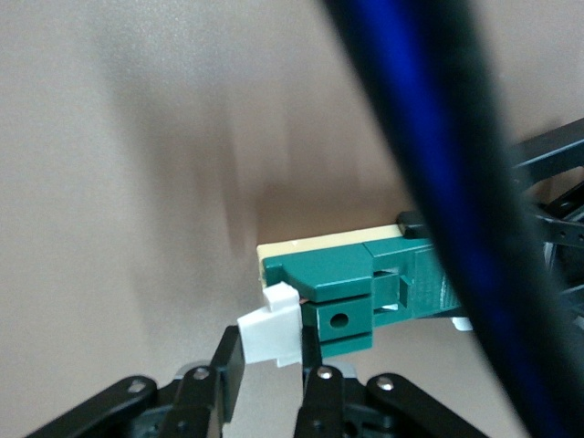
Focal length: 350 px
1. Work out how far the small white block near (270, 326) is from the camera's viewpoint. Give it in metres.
0.149 m
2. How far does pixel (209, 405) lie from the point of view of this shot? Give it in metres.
0.098 m
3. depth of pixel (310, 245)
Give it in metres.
0.184 m
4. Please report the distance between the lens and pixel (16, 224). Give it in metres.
0.163 m
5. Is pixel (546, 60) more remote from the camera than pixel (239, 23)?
Yes
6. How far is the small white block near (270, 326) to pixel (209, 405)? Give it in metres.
0.053 m
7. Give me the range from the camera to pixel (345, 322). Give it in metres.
0.161 m
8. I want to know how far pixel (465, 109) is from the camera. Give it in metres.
0.172 m
